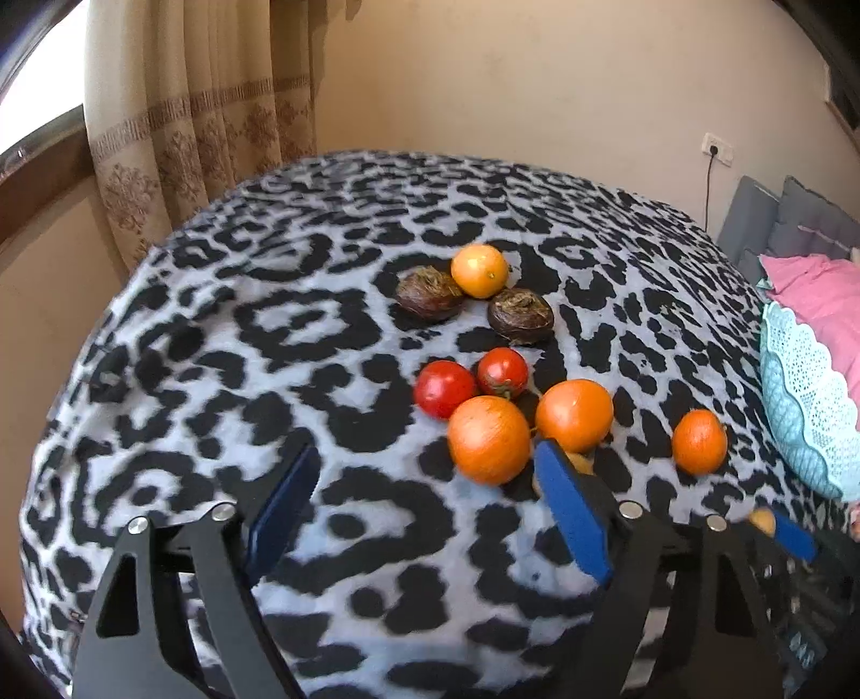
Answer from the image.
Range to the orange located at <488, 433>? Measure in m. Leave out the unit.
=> 0.127
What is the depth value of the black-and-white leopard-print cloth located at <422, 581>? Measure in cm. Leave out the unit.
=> 11.4
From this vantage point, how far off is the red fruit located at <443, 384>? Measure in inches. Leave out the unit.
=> 6.1
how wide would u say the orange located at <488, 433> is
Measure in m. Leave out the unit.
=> 0.034
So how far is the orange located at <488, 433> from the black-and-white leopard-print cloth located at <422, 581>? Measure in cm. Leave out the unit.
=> 6.9
